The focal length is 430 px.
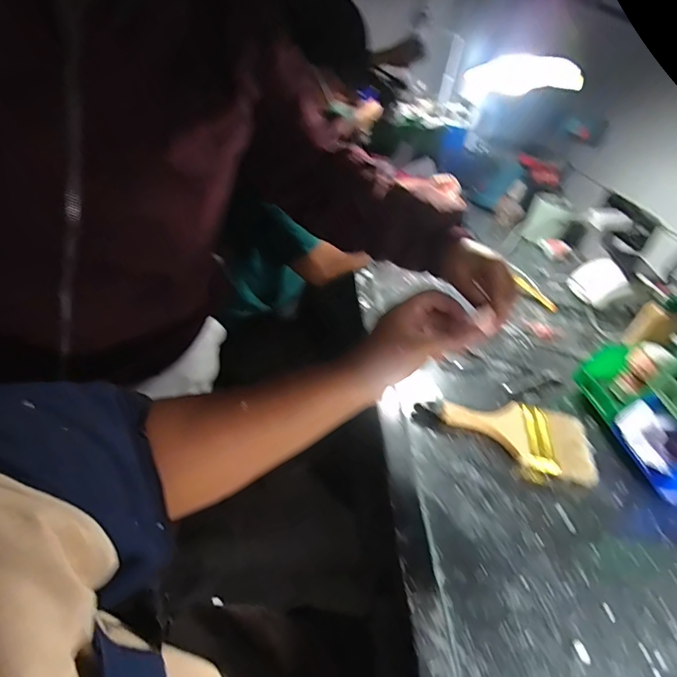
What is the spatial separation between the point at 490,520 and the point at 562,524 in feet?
0.265

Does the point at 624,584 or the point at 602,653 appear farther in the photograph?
the point at 624,584

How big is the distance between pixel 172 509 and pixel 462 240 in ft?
1.388

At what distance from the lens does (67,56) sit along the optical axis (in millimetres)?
317

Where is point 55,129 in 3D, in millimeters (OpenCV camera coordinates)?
(-252, -186, 385)

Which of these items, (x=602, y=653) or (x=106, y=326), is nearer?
(x=602, y=653)

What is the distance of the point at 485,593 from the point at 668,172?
1.162m

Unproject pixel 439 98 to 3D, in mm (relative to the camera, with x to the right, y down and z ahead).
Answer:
(513, -1221, 2195)

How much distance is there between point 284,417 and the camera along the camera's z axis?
0.433m

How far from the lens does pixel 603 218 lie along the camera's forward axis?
3.306ft

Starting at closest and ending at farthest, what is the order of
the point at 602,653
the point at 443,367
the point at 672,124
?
the point at 602,653, the point at 443,367, the point at 672,124

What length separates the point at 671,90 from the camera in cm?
102.4

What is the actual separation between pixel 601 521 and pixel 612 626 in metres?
0.116

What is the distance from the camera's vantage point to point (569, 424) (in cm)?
56.8

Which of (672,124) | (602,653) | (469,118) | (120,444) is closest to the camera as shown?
(120,444)

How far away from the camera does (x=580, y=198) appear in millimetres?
1211

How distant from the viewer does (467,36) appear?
6.272 ft

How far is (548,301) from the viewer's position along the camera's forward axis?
33.71 inches

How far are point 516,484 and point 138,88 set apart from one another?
1.861 feet

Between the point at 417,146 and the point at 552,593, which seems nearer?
the point at 552,593

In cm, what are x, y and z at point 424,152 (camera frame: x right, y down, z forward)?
(29.1, -62.7, 145.8)

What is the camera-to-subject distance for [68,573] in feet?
0.601

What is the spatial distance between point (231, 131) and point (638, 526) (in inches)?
24.65
